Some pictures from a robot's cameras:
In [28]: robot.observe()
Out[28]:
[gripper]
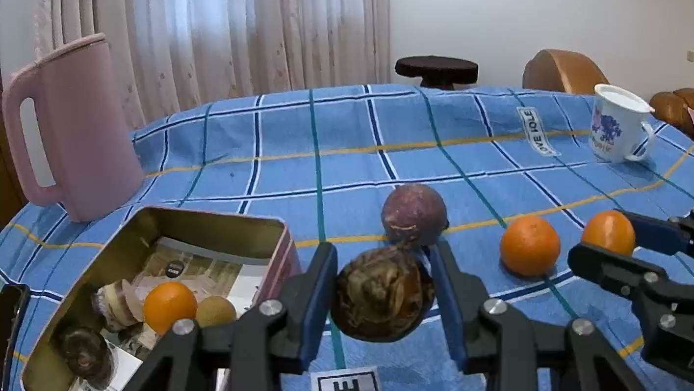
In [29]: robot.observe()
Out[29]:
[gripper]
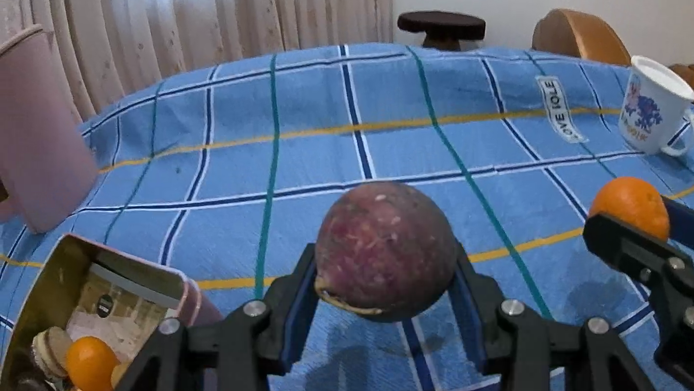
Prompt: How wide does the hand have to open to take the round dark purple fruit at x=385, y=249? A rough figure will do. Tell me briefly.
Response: Best guess: 5 cm.

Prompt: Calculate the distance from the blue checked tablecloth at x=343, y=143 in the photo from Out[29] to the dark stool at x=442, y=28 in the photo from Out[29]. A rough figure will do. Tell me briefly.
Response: 178 cm

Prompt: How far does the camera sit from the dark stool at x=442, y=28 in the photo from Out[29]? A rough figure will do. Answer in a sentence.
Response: I'd say 175 cm.

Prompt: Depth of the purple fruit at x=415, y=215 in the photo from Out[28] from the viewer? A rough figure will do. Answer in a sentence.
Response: I'd estimate 21 cm.

